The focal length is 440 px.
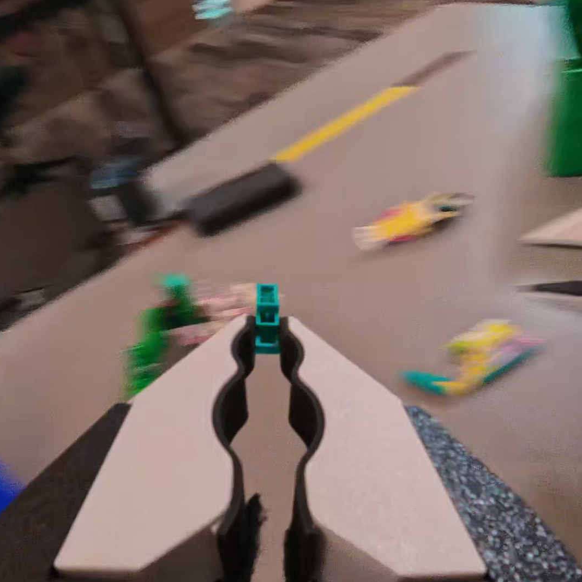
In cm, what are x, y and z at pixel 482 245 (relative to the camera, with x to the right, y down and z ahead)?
(16.4, -3.5, 40.2)

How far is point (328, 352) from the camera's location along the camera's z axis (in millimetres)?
112

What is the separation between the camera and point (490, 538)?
0.065m

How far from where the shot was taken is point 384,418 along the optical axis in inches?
3.54

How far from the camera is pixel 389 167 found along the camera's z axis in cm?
52.7

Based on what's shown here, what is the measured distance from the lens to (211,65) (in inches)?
132.31

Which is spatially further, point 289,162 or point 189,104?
point 189,104

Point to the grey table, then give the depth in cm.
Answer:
(396, 306), 37.0 cm

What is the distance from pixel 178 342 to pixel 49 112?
3766mm

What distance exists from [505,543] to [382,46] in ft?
2.781

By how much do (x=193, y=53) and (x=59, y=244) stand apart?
355.5cm

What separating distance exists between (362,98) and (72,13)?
11.978ft

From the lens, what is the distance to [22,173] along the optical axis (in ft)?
7.389

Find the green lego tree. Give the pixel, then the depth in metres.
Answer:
(161,335), 0.352 metres

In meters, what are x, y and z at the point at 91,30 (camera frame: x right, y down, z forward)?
(-1.503, -1.895, 3.588)

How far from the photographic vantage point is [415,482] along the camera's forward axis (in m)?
0.074

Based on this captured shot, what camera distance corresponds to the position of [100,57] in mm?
3682

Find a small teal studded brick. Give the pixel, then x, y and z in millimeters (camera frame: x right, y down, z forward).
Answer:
[267, 318], at (-8, 10, 145)

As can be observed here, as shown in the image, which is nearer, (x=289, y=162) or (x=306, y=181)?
(x=306, y=181)

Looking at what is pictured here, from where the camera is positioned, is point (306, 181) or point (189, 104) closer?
point (306, 181)
